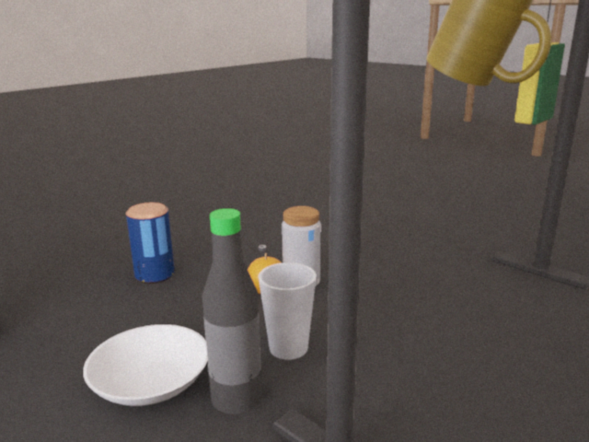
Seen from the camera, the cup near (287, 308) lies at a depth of 0.657 meters.
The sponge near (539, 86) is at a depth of 0.628 meters.
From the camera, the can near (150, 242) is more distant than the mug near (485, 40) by 0.389 meters.
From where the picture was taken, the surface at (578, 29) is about 0.757 meters away.
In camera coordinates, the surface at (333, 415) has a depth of 0.503 meters.
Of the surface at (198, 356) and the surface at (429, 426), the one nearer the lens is the surface at (429, 426).
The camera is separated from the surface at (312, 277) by 0.687 meters.
